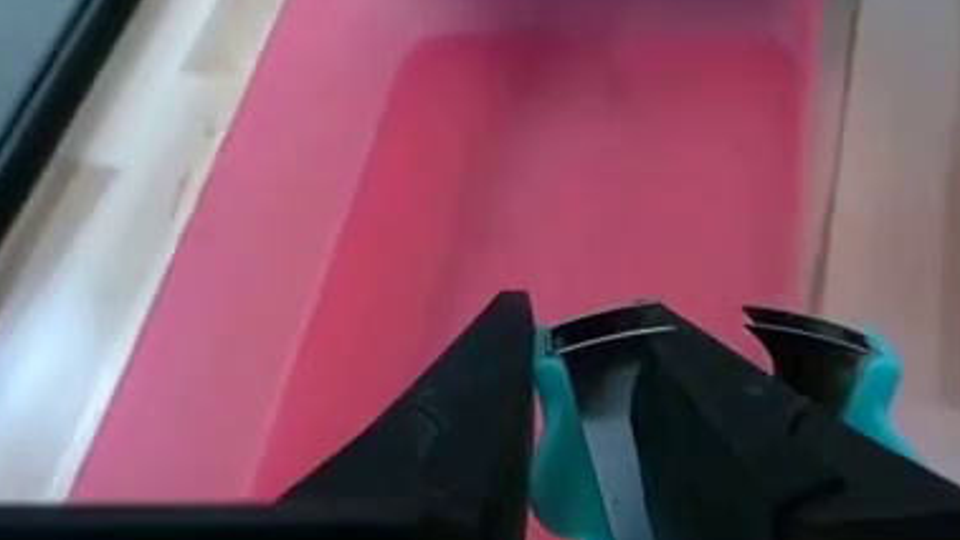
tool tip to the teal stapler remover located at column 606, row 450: 17 millimeters.
